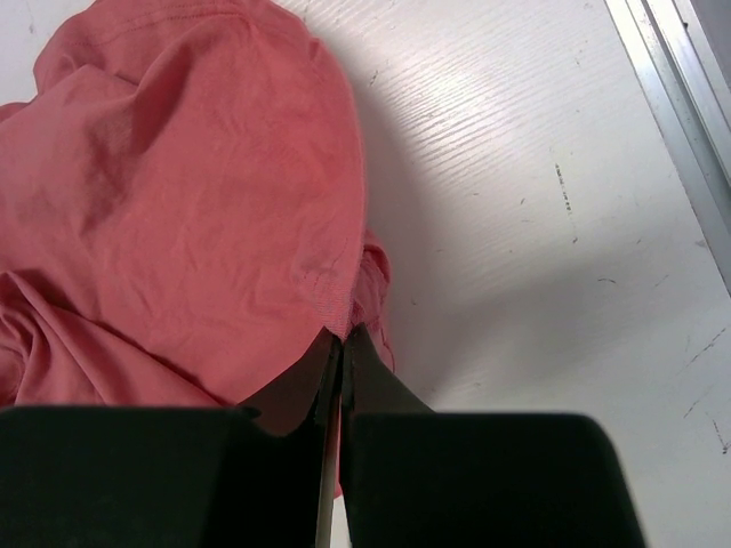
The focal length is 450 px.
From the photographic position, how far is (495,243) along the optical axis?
264mm

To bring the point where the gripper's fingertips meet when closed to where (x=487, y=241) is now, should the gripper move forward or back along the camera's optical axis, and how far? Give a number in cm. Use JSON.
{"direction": "forward", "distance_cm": 11.5}

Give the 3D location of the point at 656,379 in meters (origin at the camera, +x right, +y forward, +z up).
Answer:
(0.168, 0.257, -0.057)

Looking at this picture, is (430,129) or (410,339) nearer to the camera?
(430,129)

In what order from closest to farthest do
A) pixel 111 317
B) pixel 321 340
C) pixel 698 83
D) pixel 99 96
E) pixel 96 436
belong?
pixel 96 436
pixel 321 340
pixel 698 83
pixel 99 96
pixel 111 317

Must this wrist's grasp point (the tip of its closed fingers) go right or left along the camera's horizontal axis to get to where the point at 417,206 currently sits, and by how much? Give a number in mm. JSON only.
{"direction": "right", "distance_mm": 37}

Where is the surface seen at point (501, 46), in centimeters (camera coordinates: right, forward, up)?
(7.4, 24.2, 12.8)

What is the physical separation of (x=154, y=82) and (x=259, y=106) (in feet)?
0.221

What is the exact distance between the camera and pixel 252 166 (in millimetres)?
287

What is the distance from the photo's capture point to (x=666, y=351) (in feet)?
0.828

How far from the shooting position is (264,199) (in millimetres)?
290

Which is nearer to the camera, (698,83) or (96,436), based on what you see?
(96,436)

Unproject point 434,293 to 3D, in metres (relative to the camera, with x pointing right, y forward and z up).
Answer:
(0.043, 0.279, -0.008)

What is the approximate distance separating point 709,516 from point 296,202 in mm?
315

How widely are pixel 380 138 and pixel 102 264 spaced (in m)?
0.226

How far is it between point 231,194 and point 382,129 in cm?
10.8

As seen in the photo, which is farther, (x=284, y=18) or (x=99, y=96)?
(x=99, y=96)

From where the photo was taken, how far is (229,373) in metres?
0.321

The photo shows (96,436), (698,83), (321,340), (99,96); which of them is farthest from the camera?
(99,96)

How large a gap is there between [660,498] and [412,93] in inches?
11.27

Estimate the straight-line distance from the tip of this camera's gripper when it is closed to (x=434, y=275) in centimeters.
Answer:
13.8

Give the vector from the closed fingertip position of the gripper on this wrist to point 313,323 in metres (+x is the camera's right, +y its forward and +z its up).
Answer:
(-0.029, 0.149, -0.012)

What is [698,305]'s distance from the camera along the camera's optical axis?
24.4 centimetres

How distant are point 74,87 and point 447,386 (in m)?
0.311

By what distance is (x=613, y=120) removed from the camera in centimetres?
23.6

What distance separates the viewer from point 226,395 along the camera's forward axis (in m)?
0.324

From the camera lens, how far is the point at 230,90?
0.281 meters
